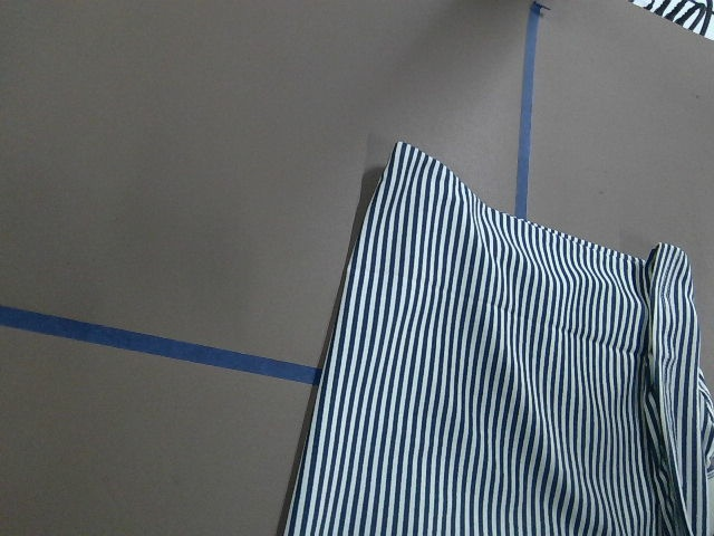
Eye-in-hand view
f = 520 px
If you measured straight from the spot at pixel <56, 458> to the spot at pixel <501, 181> with a ruler, what would you get? No need to be exact.

332 mm.

I'm trying to tell which is farther from the camera, the spot at pixel <642, 120> or the spot at pixel <687, 370>.

The spot at pixel <642, 120>.

What is the distance between the camera and the spot at pixel <405, 488>? No need to be exact.

308 mm.

So how far is the spot at pixel <687, 370> from the spot at pixel <405, 488>? No need to be exact.

237 mm.

In this image, which is closer: the spot at pixel <501, 181> or the spot at pixel <136, 75>?

The spot at pixel <136, 75>.

Am I right that the spot at pixel <56, 458> is closer to the camera than the spot at pixel <703, 431>, or not?

Yes.

What's the spatial distance between the spot at pixel <703, 431> and the spot at pixel <136, 75>? No need to be exact.

457 mm.

